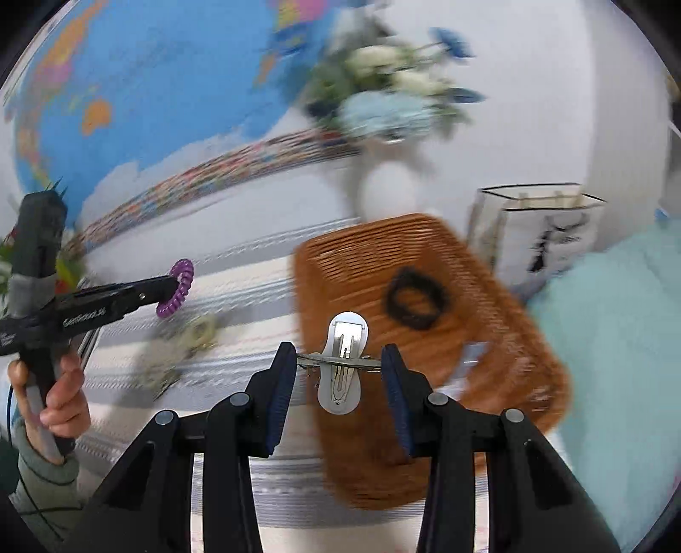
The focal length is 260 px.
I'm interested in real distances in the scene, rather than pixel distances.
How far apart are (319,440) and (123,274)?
0.61 meters

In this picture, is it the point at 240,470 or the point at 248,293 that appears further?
the point at 248,293

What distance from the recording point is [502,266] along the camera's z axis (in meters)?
0.42

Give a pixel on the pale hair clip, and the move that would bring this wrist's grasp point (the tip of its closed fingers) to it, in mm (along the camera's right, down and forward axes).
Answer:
(342, 371), offset (0, 14, 14)

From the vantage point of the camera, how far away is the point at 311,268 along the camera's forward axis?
30.7 cm

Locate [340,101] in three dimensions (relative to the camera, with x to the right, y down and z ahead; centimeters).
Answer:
(0.1, -23.4, 27.9)

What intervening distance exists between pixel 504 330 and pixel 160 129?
0.55 metres

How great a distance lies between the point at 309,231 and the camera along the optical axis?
443mm

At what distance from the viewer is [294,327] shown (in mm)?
312

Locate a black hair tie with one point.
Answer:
(415,303)

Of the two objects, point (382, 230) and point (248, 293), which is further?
point (248, 293)

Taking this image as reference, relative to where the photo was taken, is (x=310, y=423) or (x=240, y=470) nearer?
(x=240, y=470)

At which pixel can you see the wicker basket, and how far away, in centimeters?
(523, 366), 17.4 centimeters

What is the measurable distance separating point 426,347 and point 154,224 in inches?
20.12

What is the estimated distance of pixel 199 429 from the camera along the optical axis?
6.3cm

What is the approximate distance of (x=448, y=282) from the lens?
0.28 m

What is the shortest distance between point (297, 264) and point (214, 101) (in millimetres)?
296

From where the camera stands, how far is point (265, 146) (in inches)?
14.17

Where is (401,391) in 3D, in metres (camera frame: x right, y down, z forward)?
(0.021, 0.037, 0.082)

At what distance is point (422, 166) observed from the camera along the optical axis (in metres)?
0.40
